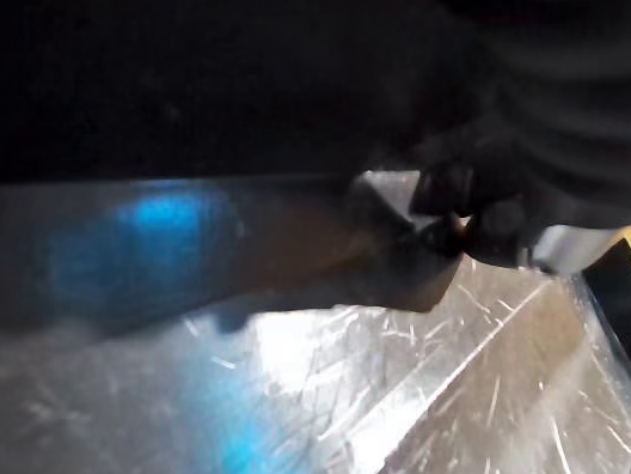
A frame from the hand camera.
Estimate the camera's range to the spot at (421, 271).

9.7 cm

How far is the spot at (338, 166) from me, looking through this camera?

8.6 cm

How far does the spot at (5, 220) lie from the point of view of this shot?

5.4 cm

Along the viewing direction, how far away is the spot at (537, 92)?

5.6 cm

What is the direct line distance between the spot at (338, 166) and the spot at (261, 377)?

4.9 cm

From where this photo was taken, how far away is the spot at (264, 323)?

6.9 cm

